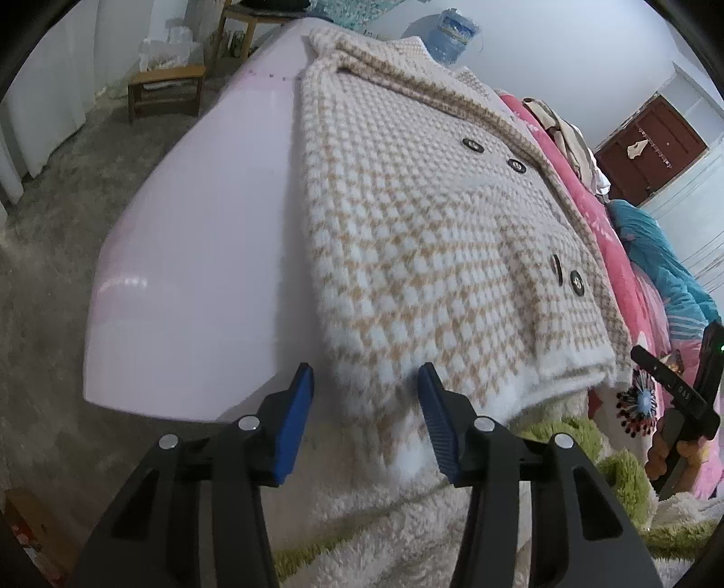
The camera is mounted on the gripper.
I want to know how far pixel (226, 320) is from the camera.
10.9 centimetres

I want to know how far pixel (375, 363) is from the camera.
10.9 centimetres

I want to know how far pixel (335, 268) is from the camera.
11.8 centimetres

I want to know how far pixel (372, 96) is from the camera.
22.8 centimetres

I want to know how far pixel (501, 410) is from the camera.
12.6 centimetres

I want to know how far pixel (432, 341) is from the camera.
11.9 centimetres

